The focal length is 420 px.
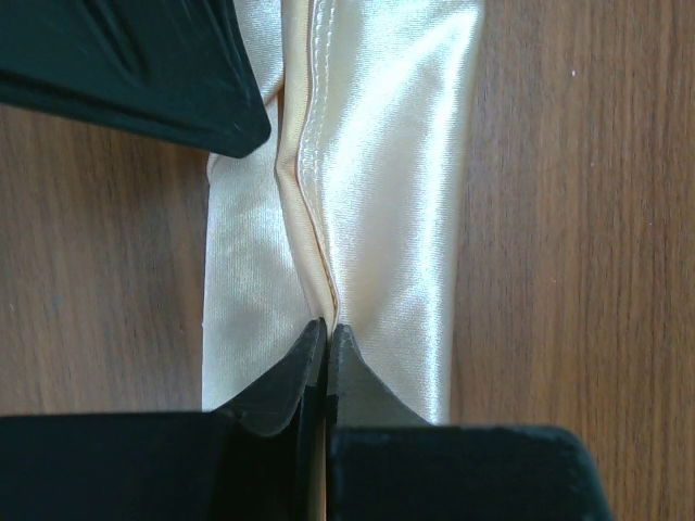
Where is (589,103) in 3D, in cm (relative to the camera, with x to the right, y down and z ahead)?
(9.0, -6.1, 16.1)

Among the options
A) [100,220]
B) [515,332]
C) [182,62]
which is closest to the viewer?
[182,62]

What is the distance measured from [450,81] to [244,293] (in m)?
0.105

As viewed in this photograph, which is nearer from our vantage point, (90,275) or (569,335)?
(90,275)

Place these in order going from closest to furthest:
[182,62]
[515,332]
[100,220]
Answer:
[182,62] < [100,220] < [515,332]

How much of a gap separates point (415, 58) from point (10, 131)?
0.460 ft

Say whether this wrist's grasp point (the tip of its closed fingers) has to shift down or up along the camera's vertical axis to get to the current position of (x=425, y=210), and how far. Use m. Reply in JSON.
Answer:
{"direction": "up", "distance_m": 0.044}

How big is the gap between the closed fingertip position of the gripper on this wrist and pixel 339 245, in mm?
31

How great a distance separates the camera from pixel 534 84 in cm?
15.8

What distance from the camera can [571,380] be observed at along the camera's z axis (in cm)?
17.2

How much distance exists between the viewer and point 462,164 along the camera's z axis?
0.156 m

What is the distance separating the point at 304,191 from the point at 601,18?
0.130 meters

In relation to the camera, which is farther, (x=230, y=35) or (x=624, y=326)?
(x=624, y=326)

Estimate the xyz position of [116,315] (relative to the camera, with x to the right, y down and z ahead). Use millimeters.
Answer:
(-85, 18, 150)

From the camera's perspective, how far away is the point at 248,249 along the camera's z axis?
0.147 m

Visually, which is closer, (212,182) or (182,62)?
(182,62)

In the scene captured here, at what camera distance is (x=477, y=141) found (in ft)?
0.517

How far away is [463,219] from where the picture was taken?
0.525 ft

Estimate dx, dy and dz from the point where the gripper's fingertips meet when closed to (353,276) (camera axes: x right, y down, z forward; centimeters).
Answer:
(0.8, -2.0, 0.3)

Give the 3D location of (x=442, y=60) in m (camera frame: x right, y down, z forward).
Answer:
(0.031, -0.073, 0.150)

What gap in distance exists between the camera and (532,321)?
0.167 m

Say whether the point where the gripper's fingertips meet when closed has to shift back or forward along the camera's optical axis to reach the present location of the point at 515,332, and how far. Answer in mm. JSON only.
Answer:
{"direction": "forward", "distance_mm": 19}

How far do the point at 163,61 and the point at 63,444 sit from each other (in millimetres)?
71

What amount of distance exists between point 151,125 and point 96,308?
0.096 m

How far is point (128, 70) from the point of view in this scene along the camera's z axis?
0.075 metres

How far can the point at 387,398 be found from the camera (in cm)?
8.3

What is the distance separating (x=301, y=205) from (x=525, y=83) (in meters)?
0.096
